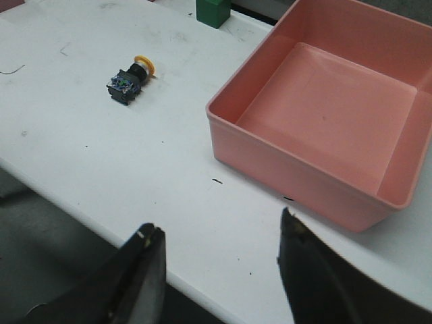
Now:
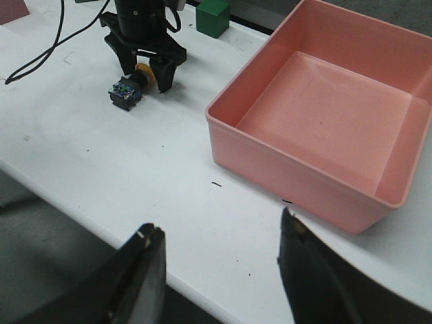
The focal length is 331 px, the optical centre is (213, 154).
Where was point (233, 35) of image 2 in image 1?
[235, 25]
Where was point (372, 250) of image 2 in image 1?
[375, 249]
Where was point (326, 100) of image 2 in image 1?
[329, 93]
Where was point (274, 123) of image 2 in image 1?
[276, 117]
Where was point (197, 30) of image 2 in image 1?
[197, 19]
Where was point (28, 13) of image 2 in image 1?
[23, 1]
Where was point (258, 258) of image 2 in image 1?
[259, 257]
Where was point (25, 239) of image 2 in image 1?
[26, 229]
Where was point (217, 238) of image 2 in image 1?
[217, 236]
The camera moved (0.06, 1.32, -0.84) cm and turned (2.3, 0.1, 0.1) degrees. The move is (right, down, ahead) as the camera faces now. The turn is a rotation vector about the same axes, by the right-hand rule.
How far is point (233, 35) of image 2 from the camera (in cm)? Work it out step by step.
Same point in image 1: (235, 25)
Lens distortion: small
With the camera's turn undone = (235, 25) rotated by (-2.3, -0.1, -0.1) degrees = (234, 40)
Shift in y = 40 - 35 = 5 px, too small to triangulate
Depth ≈ 65.7 cm
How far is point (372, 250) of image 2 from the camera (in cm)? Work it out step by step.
Same point in image 1: (375, 249)
Lens distortion: small
With the camera's turn undone = (375, 249) rotated by (-2.3, -0.1, -0.1) degrees = (376, 263)
Shift in y = 263 - 250 = 13 px
Pixels from centre = 263 - 154 = 109 px
Depth = (focal length · move down - pixels from centre · move ahead) / shift = (331 · 1.32 - 109 · (-0.84)) / 13 = (436.92 - (-91.56)) / 13 = 528.48 / 13 = 40.7 cm
